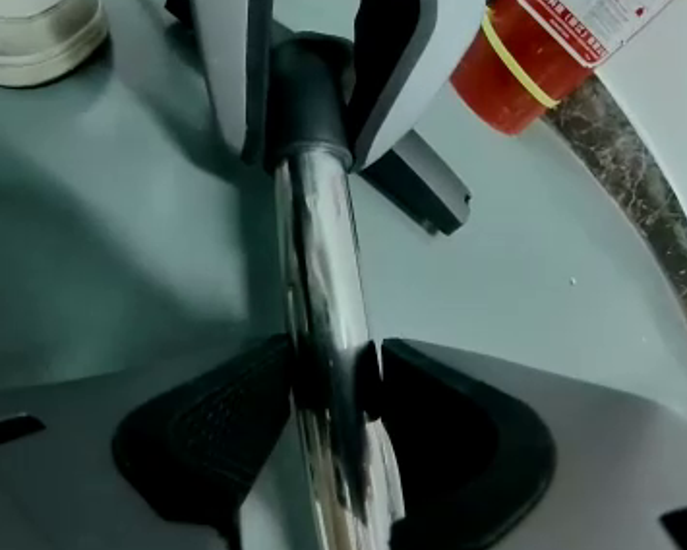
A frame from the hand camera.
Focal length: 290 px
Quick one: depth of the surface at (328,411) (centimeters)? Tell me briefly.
The z-distance from the camera to the surface at (328,411) is 10.5 centimeters.

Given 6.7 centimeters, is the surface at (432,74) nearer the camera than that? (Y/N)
N

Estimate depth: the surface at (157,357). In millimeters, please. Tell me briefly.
The surface at (157,357) lies at roughly 126 millimeters from the camera.

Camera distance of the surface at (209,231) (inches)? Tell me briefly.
The depth of the surface at (209,231) is 5.7 inches.

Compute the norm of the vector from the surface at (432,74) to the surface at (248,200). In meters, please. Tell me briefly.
Taking depth into account, the surface at (432,74) and the surface at (248,200) are 0.115 meters apart.

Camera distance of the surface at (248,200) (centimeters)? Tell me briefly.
From the viewpoint of this photo, the surface at (248,200) is 15.6 centimeters away.

